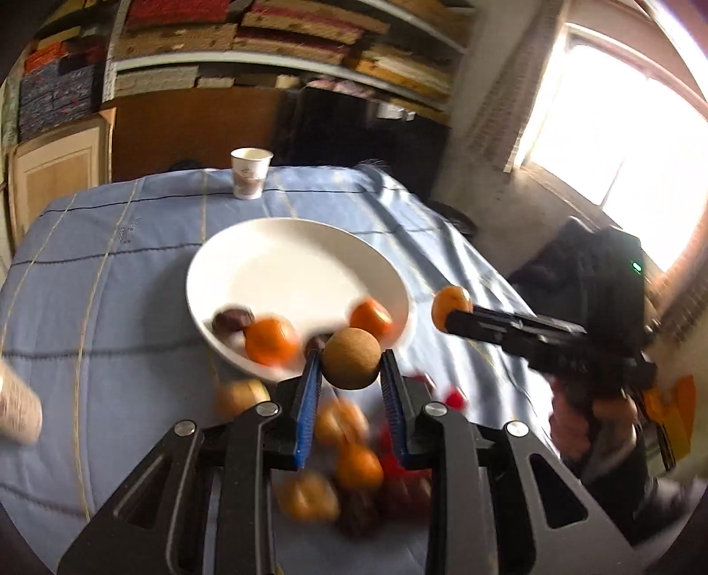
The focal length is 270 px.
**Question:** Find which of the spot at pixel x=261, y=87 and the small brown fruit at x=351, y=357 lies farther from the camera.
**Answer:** spot at pixel x=261, y=87

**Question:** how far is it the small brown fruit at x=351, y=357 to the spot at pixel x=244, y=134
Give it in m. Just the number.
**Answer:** 1.277

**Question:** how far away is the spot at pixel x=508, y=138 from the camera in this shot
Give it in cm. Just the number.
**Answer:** 111.6

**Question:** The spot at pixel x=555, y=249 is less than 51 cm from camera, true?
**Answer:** No.

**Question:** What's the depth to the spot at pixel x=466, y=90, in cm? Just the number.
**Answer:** 127.6

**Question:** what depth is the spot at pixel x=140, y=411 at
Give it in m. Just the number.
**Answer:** 0.167

